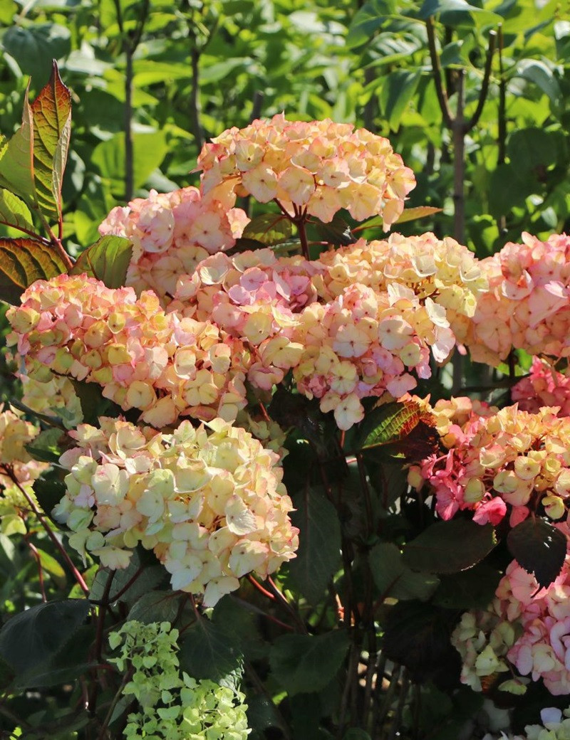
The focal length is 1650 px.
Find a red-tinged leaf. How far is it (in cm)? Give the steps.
Position in the image: (51, 141)
Edges: (47, 215), (54, 61)
Span in the image = √((54 - 47)² + (215 - 61)²) = 154 px
Actual span ≈ 9.8 cm
Distance = focal length · actual span / span in the image = 1650 · 9.8 / 154 = 105.0 cm
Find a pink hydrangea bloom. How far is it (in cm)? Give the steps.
Position in the image: (130, 350)
Edges: (13, 308), (244, 390)
Span in the image = √((244 - 13)² + (390 - 308)²) = 245 px
Actual span ≈ 14.3 cm
Distance = focal length · actual span / span in the image = 1650 · 14.3 / 245 = 96.3 cm
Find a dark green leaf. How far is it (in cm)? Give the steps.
Position in the image: (315, 543)
Edges: (314, 603), (315, 491)
Span in the image = √((315 - 314)² + (603 - 491)²) = 112 px
Actual span ≈ 6.9 cm
Distance = focal length · actual span / span in the image = 1650 · 6.9 / 112 = 101.7 cm
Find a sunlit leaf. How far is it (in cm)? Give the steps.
Position in the image: (106, 260)
Edges: (70, 274), (132, 251)
Span in the image = √((132 - 70)² + (274 - 251)²) = 66 px
Actual span ≈ 4.2 cm
Distance = focal length · actual span / span in the image = 1650 · 4.2 / 66 = 105.0 cm
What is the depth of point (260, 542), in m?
0.894
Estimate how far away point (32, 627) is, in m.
0.959
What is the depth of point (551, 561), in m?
0.952
